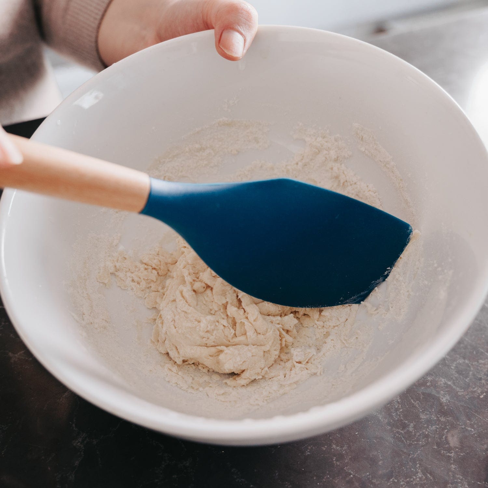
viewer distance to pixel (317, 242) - 32.0 centimetres
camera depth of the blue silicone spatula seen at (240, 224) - 31.9 centimetres
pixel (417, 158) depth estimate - 31.4 centimetres
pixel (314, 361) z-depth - 31.1 centimetres
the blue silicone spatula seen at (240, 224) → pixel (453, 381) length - 12.6 centimetres
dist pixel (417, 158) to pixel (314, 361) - 11.1 centimetres
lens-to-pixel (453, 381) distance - 29.9 centimetres
